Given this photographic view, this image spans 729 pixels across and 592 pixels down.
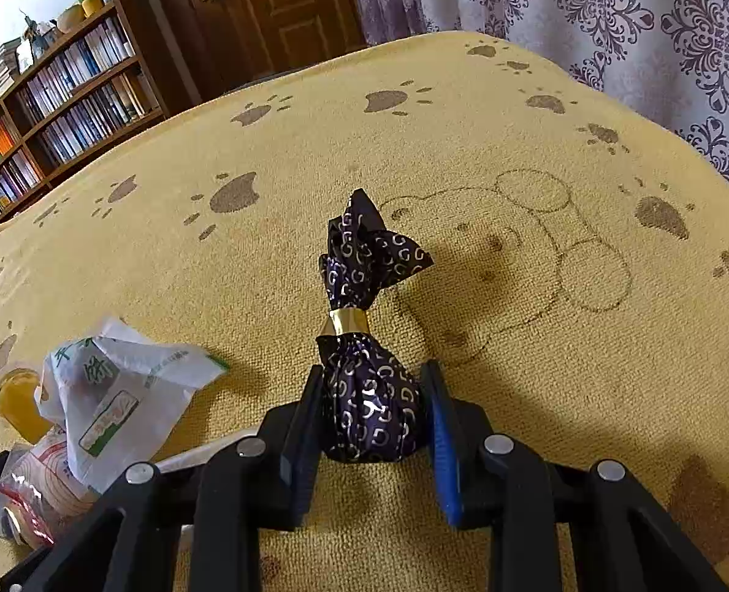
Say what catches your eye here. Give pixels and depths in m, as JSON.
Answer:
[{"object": "worktop", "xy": [500, 133], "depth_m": 0.212}, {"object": "dark purple foil-wrapped sweet", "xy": [368, 409], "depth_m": 0.099}]

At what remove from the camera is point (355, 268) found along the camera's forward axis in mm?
122

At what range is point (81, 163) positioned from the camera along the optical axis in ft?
4.615

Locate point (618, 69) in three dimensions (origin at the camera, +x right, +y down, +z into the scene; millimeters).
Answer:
(240, -211, 247)

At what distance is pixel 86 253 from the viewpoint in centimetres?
24.9

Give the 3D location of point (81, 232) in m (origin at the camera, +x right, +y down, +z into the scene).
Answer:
(-0.265, -0.056, 0.277)

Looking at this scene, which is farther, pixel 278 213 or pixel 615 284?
pixel 278 213

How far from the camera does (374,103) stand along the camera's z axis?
0.274 m

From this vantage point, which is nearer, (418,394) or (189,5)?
(418,394)

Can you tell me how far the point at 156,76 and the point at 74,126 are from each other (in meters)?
0.520

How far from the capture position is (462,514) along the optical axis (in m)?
0.064

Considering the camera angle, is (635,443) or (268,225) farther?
(268,225)

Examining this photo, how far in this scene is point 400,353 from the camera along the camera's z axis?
138 mm

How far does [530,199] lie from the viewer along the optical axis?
0.561 ft

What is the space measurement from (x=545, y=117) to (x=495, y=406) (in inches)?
7.99

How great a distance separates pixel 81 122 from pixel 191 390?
1.821 meters

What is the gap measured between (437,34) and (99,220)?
41.2 cm

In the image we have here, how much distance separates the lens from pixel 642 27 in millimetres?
196
